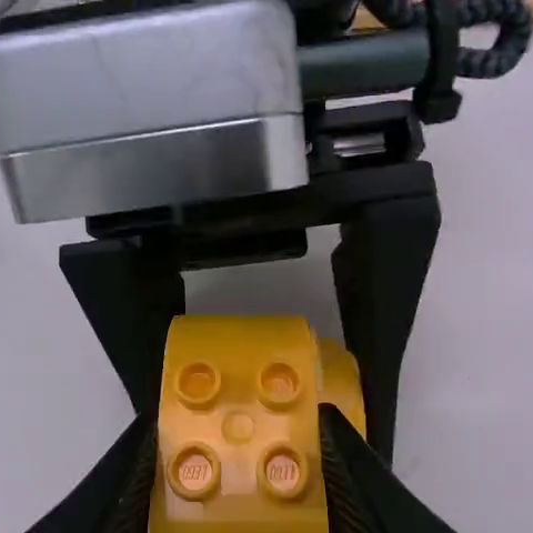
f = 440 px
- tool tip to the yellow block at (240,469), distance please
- 1.2 cm.
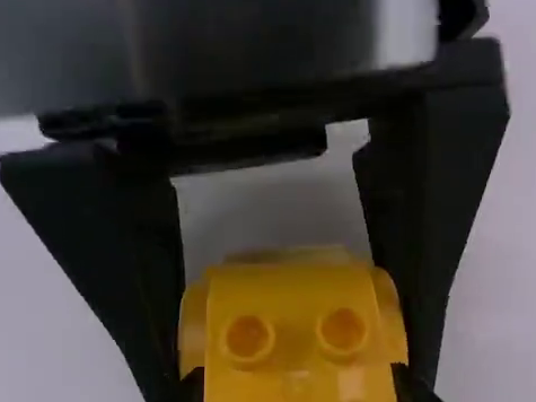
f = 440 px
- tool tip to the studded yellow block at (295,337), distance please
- 2.2 cm.
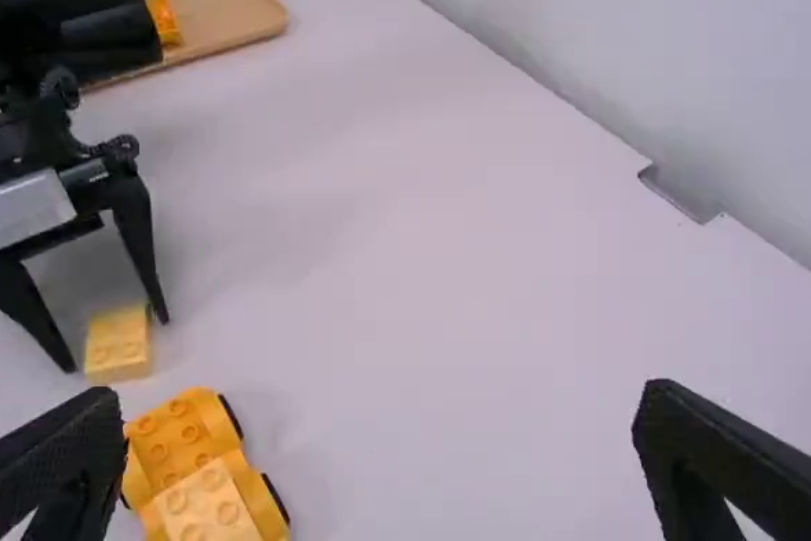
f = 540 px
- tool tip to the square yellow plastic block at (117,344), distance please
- 25.5 cm.
